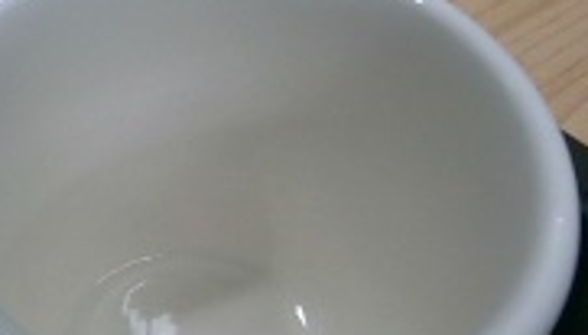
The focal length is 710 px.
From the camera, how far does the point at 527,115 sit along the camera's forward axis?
0.251 ft

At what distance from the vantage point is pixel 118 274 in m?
0.112

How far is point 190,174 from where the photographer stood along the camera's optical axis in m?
0.103

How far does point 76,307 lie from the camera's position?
0.355 feet

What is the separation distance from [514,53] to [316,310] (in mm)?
106

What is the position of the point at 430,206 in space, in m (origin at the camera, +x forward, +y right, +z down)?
(0.088, 0.015, 0.005)

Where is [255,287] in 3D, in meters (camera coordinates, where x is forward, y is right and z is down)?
(0.115, -0.007, 0.019)

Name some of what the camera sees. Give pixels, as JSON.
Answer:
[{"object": "small white cup", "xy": [235, 216]}]

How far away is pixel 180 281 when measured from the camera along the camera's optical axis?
0.374 ft

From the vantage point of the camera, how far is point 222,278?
0.377 feet

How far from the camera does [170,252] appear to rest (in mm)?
114

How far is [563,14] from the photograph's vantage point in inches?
7.88
